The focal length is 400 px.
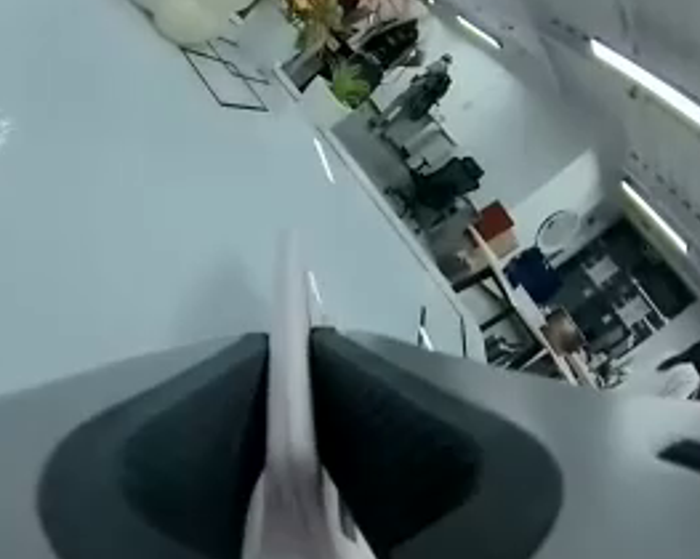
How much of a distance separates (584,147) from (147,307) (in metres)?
5.238

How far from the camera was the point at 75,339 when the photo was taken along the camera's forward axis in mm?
106

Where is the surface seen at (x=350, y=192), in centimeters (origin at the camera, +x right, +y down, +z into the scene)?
(0.1, -9.0, 42.3)

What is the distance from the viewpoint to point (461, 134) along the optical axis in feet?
16.425

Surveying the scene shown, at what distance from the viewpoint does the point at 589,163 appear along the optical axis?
4511 millimetres

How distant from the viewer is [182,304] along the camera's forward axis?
0.494 feet

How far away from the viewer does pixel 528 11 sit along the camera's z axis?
140.61 inches

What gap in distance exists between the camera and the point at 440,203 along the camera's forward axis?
4.674 m

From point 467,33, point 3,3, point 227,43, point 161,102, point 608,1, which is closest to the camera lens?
point 3,3

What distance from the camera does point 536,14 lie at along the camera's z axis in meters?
3.589

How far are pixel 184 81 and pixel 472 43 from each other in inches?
227.62

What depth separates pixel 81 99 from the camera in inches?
5.66

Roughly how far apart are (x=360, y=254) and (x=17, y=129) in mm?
275

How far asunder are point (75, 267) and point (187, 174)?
94 mm

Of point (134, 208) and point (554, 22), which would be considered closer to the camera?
point (134, 208)

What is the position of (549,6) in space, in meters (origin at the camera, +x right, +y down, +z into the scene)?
(2.268, -2.690, 3.461)

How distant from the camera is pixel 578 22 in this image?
10.753ft

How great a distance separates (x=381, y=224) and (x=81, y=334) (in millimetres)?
375

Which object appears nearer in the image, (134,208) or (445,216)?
(134,208)

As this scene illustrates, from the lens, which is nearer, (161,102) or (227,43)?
(161,102)

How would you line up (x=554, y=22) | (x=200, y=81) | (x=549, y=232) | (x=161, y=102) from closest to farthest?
1. (x=161, y=102)
2. (x=200, y=81)
3. (x=549, y=232)
4. (x=554, y=22)

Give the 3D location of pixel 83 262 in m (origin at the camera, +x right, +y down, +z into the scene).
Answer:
(-0.087, -0.001, 0.118)

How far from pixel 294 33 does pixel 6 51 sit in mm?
325
